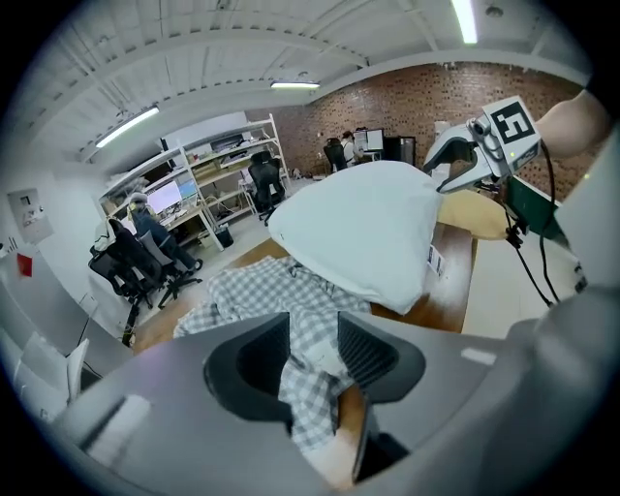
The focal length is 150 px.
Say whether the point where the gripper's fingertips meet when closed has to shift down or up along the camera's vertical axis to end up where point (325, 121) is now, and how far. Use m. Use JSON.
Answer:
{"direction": "up", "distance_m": 3.123}

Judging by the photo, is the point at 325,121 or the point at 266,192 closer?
the point at 266,192

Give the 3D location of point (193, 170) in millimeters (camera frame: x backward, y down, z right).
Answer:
(-2027, -1198, -2085)

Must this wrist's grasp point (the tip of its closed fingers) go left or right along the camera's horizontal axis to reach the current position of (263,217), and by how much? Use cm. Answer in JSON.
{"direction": "left", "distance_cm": 89.5}

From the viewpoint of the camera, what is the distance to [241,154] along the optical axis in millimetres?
2798

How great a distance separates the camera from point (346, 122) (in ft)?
9.444

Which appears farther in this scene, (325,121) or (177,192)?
(325,121)

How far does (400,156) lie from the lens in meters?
2.232

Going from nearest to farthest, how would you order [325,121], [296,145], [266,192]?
[266,192] < [325,121] < [296,145]

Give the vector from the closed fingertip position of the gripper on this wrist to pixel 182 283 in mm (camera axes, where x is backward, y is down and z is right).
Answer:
(-1268, 471, -1549)

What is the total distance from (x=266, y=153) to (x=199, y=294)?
199.3cm

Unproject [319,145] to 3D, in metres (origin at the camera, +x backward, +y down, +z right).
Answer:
(-3.789, -2.665, 0.190)

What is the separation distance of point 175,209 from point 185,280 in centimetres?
115.3

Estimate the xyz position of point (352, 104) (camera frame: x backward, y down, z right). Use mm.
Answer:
(-2535, -3018, 882)

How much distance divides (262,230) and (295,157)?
3.697m

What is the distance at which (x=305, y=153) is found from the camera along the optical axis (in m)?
4.300

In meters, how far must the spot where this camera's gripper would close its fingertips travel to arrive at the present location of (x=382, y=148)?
3.077

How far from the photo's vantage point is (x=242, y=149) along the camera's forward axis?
107.75 inches

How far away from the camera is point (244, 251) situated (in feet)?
5.986

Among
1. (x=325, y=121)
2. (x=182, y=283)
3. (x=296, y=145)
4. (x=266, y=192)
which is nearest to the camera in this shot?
(x=182, y=283)

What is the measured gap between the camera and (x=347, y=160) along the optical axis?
2.474m

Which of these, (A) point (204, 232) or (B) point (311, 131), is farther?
(B) point (311, 131)

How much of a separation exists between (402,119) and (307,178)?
3.197 meters

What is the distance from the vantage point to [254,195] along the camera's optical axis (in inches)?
87.83

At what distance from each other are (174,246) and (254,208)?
1622 millimetres

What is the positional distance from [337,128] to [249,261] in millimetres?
3964

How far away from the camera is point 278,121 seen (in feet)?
14.600
